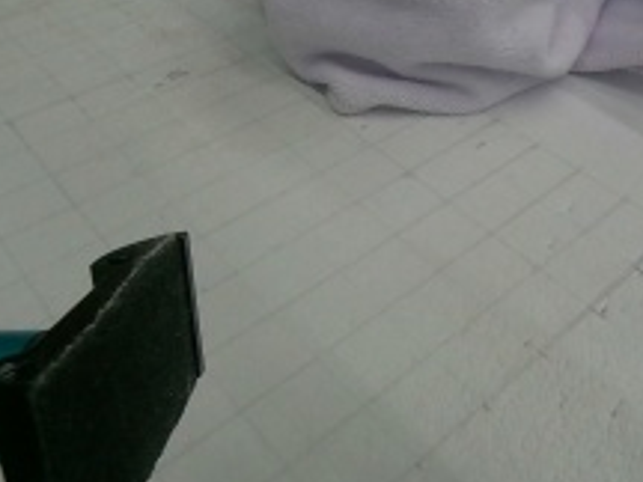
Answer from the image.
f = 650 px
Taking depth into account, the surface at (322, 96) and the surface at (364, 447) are 6 inches apart.
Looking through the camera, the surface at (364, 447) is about 6 inches away.
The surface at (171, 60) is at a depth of 11 inches.
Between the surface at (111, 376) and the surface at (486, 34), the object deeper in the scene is the surface at (486, 34).
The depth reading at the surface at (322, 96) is 10 inches.
